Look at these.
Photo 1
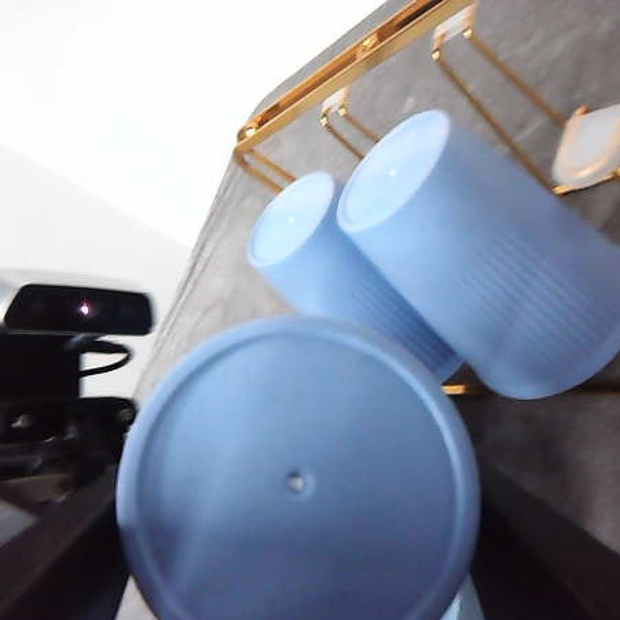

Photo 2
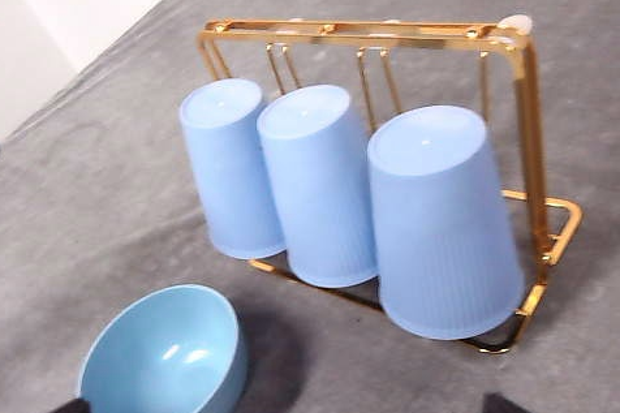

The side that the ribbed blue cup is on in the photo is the right.
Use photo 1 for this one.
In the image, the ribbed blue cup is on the right.
